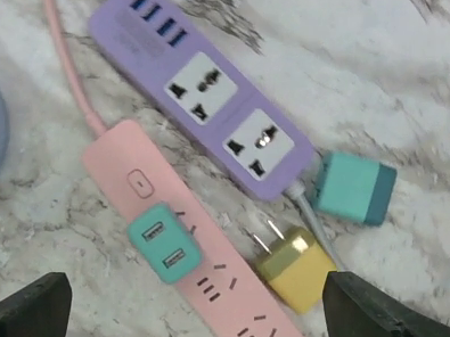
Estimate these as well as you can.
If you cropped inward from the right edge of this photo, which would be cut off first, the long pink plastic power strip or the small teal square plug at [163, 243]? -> the long pink plastic power strip
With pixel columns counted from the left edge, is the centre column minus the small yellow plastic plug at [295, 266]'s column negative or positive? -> negative
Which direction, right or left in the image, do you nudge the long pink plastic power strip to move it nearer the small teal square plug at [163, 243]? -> left
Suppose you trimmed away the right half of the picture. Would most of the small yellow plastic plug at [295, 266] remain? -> no
